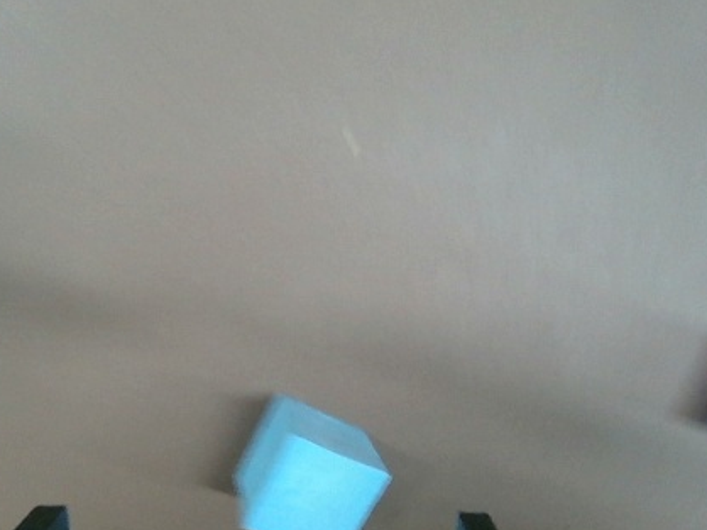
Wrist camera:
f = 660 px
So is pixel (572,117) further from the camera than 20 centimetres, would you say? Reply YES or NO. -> YES
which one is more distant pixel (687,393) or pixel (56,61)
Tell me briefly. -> Given pixel (687,393) and pixel (56,61), the farther one from the lens is pixel (687,393).
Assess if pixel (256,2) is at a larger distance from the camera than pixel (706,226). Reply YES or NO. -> NO
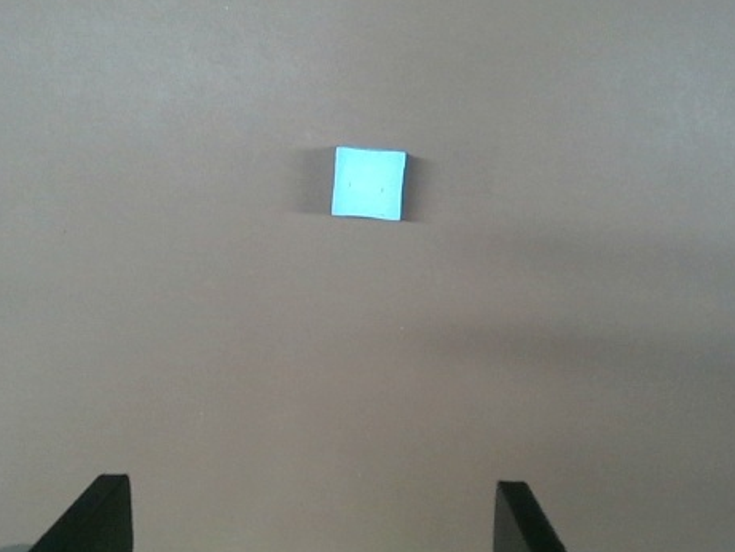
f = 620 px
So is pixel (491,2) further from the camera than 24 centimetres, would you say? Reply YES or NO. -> YES
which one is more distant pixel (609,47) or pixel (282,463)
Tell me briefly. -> Given pixel (609,47) and pixel (282,463), the farther one from the lens is pixel (282,463).
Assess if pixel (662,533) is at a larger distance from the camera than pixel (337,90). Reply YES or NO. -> YES
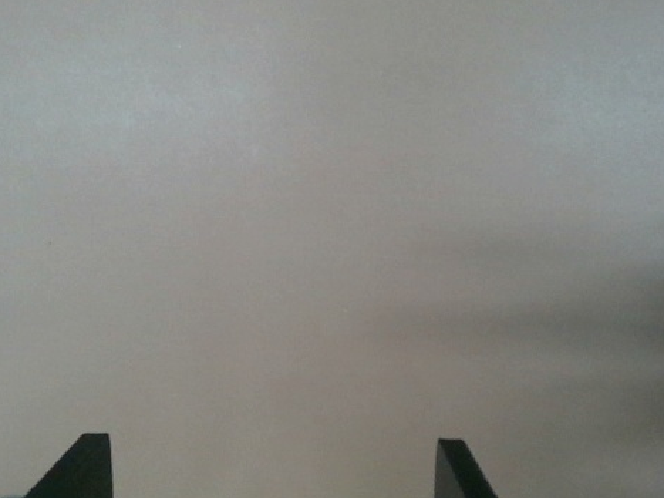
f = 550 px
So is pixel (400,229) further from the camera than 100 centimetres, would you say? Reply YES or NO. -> NO
